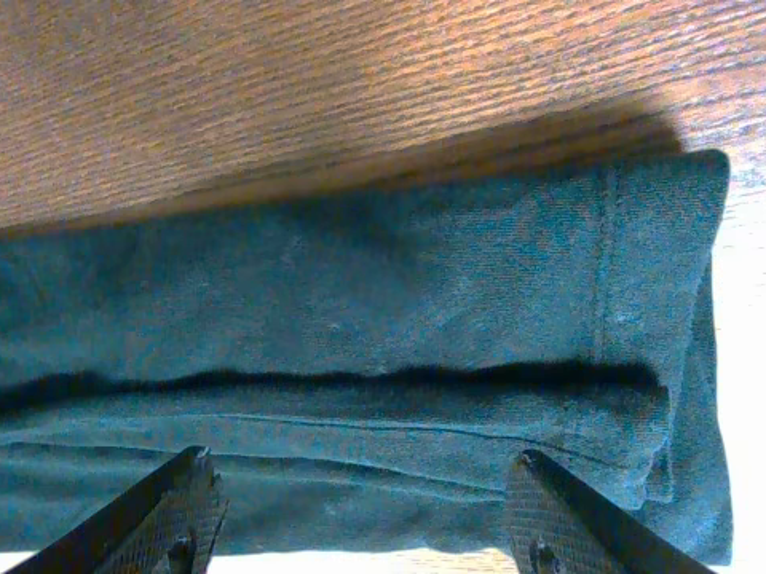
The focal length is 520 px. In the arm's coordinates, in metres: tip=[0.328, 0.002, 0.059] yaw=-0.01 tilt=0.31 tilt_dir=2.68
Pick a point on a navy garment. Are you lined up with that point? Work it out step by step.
Navy garment: pixel (374, 340)
Going straight down, the gripper lands at: (416, 353)
Gap right in the image ~ -0.013 m
Gap up in the image ~ 0.002 m
Image right, in the arm's axes = (cos(yaw), sin(yaw)) = (cos(-0.01), sin(-0.01)) = (1.000, -0.010)
Image up, in the arm's axes = (-sin(yaw), cos(yaw)) = (0.010, 1.000)
Move = gap right * image right + gap up * image up = -0.013 * (1.000, -0.010) + 0.002 * (0.010, 1.000) = (-0.013, 0.002) m
Target = tip + move = (0.328, 0.002) + (-0.013, 0.002) = (0.315, 0.004) m
Distance to move = sqrt((-0.013)**2 + 0.002**2) = 0.013 m
Lined up (within 0.02 m)? 0.013 < 0.02, so yes
